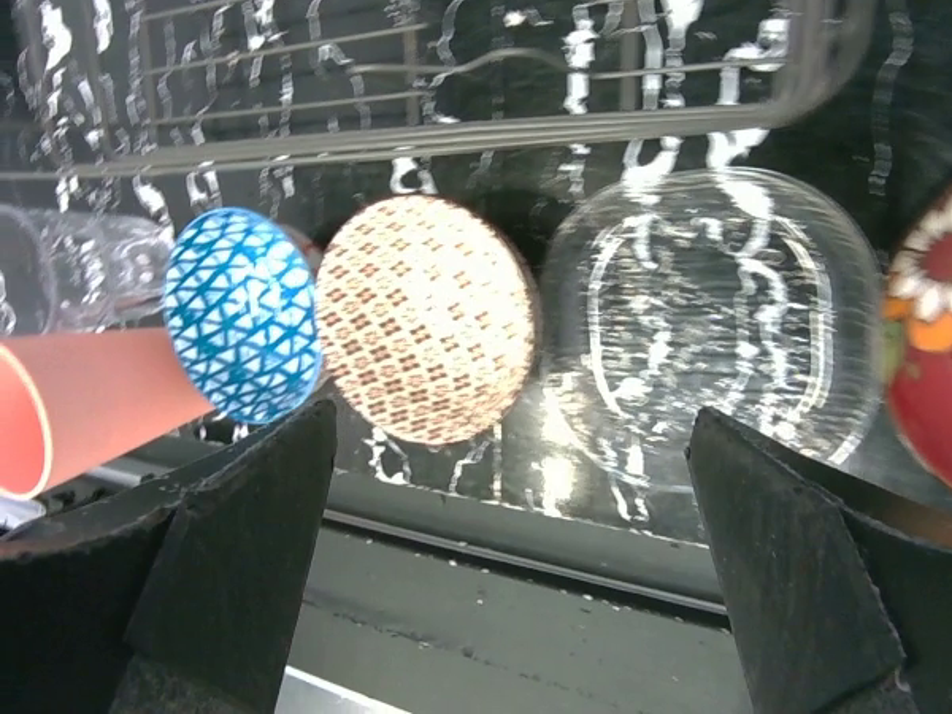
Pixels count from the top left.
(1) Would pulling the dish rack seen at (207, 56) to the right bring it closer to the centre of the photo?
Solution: Yes
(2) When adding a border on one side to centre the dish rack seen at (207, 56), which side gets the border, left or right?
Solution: Left
